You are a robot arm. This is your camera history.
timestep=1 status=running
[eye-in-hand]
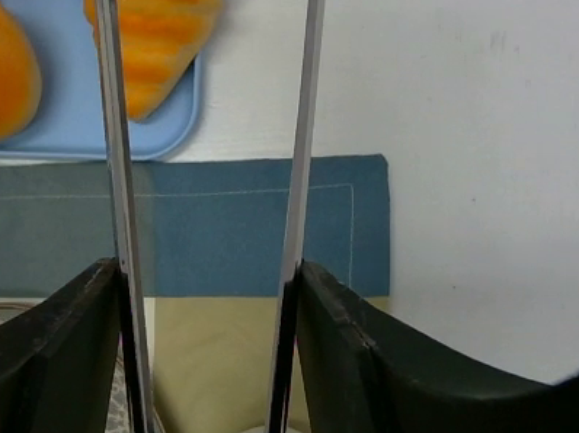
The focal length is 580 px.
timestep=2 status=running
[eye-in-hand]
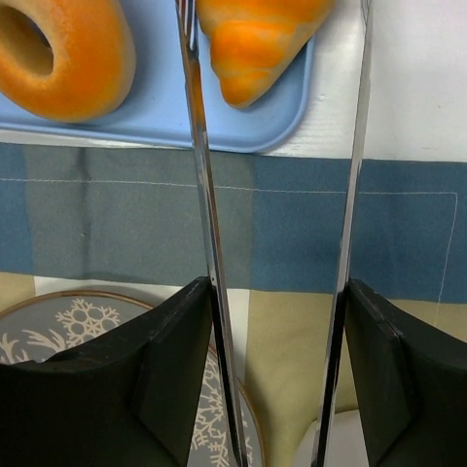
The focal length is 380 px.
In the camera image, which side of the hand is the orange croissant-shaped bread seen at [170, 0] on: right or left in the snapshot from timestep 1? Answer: left
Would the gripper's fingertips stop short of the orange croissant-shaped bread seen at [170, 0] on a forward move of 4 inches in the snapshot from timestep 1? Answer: Yes
